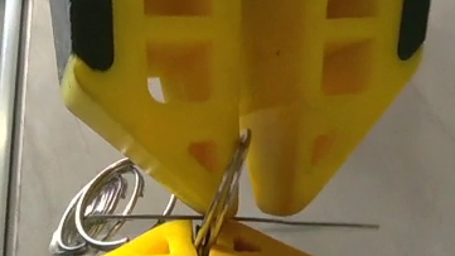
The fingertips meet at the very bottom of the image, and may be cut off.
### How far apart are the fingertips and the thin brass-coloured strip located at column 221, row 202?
Approximately 0.7 inches.

